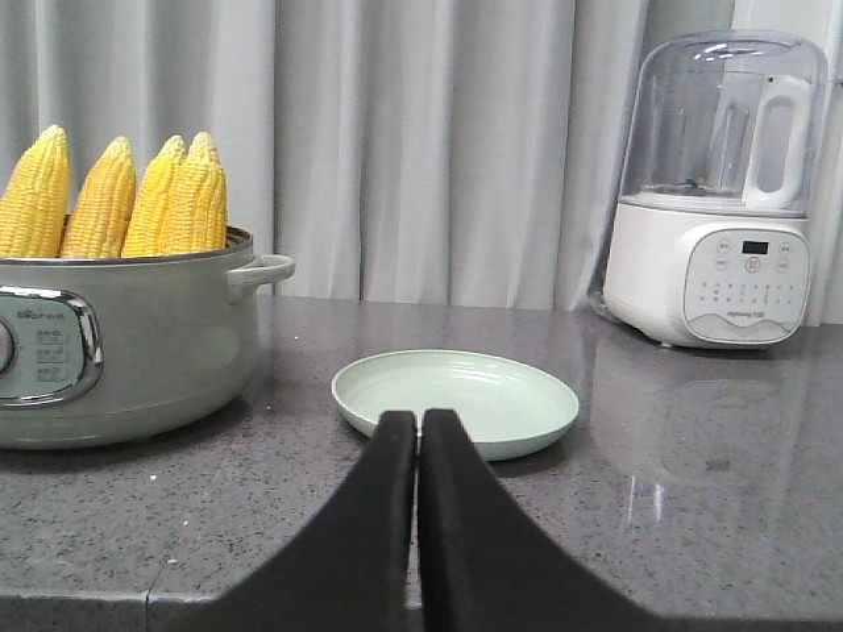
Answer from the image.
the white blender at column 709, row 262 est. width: 22.4cm
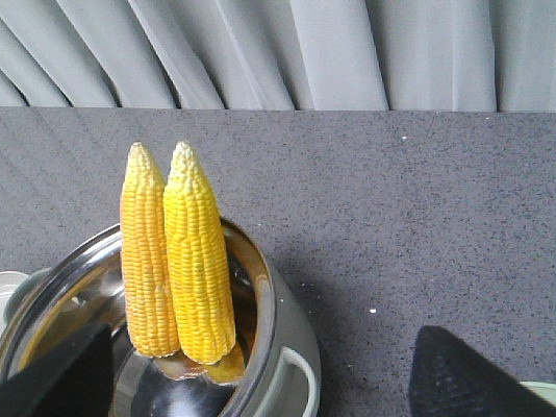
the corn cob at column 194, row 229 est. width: 4.4cm
